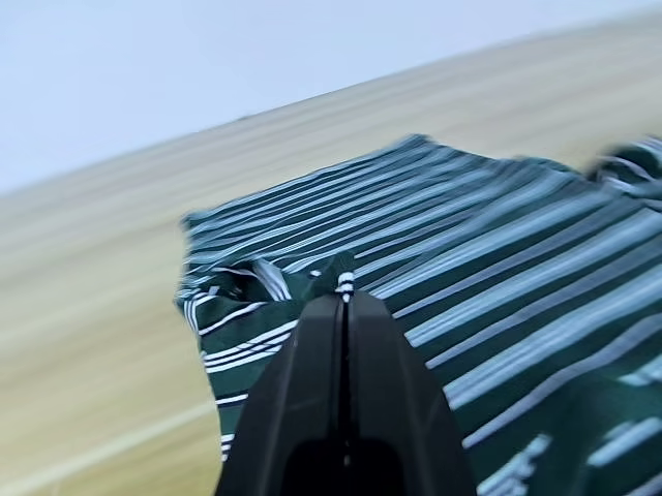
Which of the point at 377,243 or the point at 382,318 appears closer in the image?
the point at 382,318

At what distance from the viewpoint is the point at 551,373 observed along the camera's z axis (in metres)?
0.15

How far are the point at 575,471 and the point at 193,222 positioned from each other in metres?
0.35

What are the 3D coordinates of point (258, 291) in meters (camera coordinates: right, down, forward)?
(-0.055, 0.017, 0.219)

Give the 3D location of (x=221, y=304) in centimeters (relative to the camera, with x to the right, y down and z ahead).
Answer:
(-7.9, 2.5, 21.5)

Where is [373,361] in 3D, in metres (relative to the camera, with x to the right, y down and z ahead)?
(0.008, 0.020, 0.066)

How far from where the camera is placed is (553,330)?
165 millimetres

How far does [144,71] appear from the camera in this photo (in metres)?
0.55

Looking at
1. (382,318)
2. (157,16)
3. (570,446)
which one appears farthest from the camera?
(157,16)

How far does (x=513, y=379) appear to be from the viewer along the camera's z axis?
148mm

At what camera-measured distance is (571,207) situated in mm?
235

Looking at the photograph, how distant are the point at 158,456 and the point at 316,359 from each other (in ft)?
0.43

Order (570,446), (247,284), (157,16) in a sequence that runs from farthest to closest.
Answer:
(157,16)
(247,284)
(570,446)

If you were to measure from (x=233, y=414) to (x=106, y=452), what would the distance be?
0.206 ft

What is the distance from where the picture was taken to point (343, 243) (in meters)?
0.25

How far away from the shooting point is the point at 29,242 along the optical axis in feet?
1.23

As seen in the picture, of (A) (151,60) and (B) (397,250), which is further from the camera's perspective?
(A) (151,60)

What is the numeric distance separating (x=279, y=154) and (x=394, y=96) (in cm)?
27.8

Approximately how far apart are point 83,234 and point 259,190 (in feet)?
0.69

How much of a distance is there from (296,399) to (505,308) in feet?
0.52

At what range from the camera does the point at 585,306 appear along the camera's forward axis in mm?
172

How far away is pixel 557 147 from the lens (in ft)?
1.06

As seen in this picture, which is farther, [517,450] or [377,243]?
[377,243]
